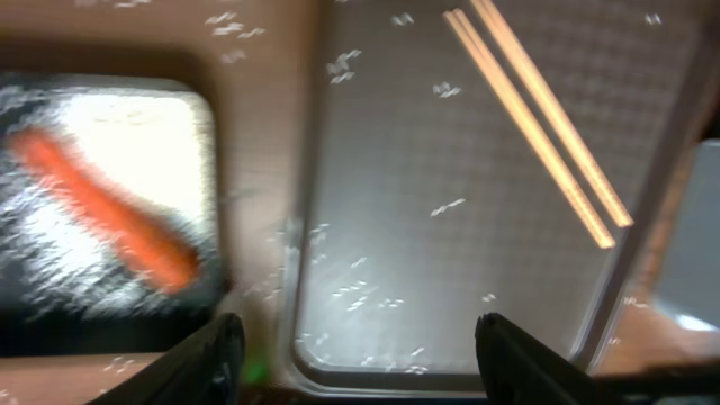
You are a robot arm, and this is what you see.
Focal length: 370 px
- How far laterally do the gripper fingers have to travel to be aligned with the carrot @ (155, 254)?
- 14.1 centimetres left
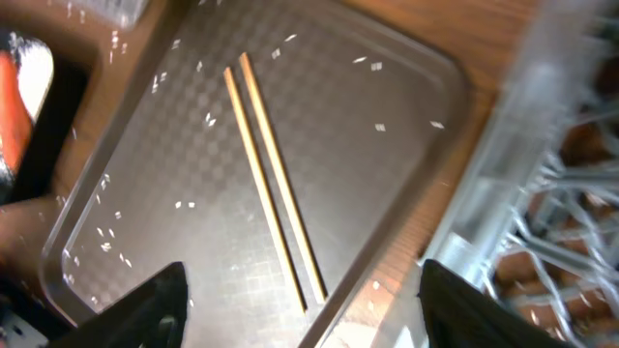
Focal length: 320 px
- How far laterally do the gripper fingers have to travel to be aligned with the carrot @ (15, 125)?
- 32.5 centimetres left
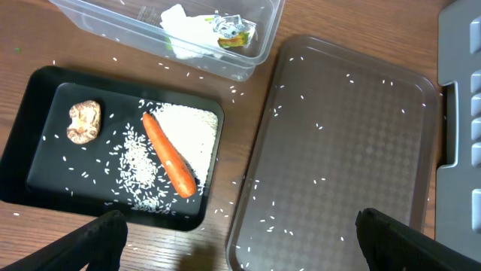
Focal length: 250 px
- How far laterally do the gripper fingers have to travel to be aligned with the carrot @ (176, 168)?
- 9.4 centimetres left
